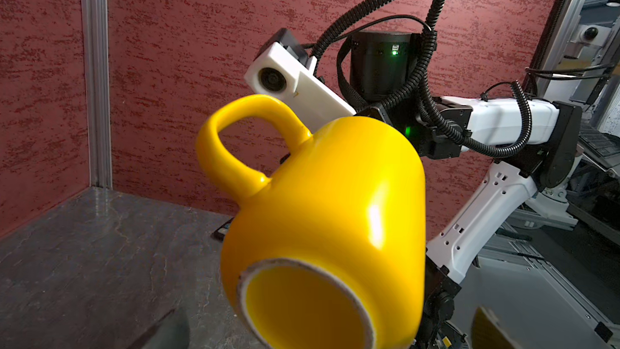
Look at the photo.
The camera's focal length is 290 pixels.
State the lateral offset of the mug at 322,240 with respect to the gripper tips. Measure in meters. Use signs: + is right. -0.002
